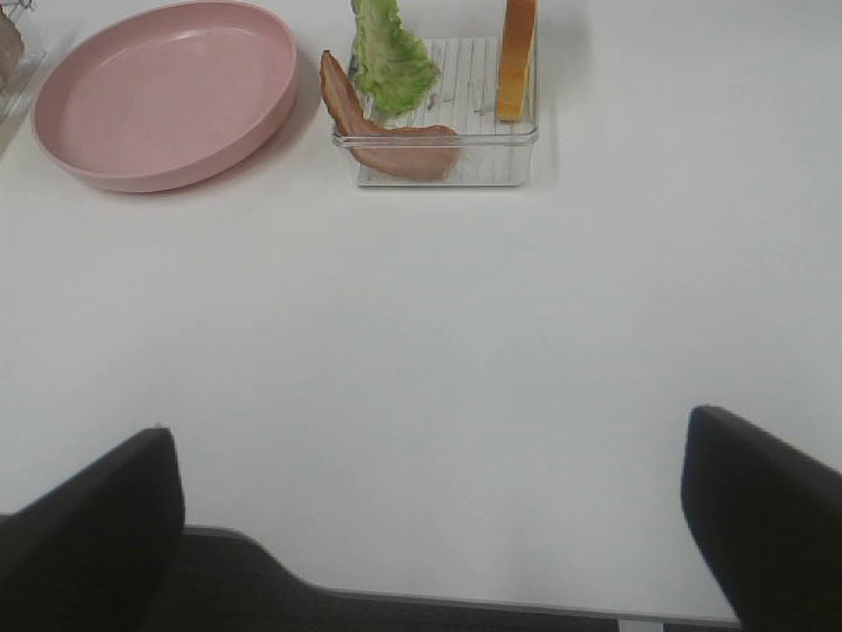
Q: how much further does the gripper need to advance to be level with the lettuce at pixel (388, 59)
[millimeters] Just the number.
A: 399
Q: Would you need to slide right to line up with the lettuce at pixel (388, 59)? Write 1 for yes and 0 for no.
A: 0
